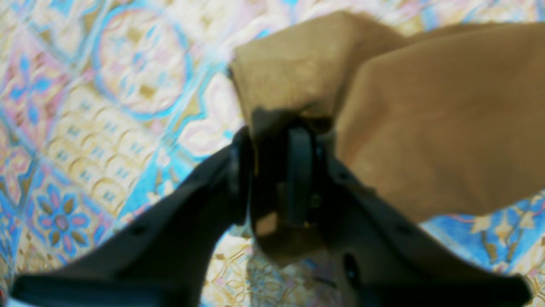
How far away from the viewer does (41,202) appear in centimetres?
23.2

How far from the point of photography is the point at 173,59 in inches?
7.10

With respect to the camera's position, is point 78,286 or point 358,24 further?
point 358,24

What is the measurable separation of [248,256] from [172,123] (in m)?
0.13

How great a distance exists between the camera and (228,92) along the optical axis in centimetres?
17.7

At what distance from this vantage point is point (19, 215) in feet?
0.80

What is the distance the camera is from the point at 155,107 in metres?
0.19

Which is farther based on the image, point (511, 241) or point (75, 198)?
point (75, 198)

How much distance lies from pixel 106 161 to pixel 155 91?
3.26 inches

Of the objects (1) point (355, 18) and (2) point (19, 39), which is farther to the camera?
(2) point (19, 39)

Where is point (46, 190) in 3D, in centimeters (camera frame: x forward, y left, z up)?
(22.8, 23.1, -3.5)

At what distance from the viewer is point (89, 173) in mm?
214

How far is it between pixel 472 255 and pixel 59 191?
36.1 centimetres

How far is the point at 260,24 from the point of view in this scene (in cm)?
16.5

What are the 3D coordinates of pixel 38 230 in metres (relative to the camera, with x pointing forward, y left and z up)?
(0.240, 0.253, -0.078)

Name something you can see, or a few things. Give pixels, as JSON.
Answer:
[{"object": "t-shirt", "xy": [426, 119]}]

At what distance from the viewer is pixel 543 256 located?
6.14 inches

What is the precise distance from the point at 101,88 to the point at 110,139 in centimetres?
4.4
